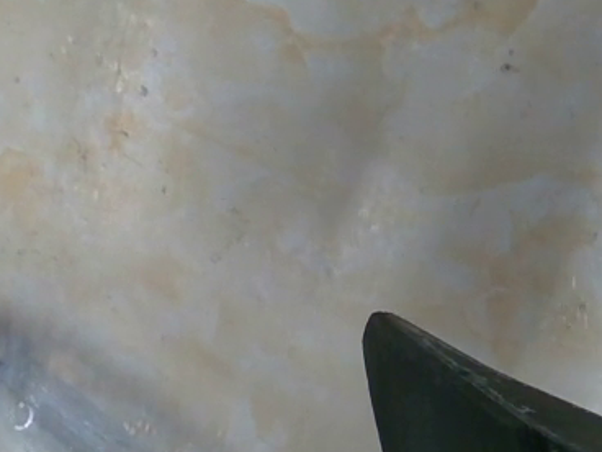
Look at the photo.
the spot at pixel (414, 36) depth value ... 18 centimeters.
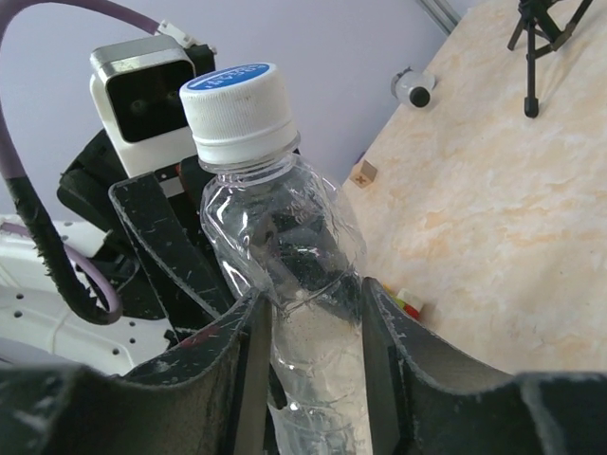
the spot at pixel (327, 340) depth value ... 14 centimeters.
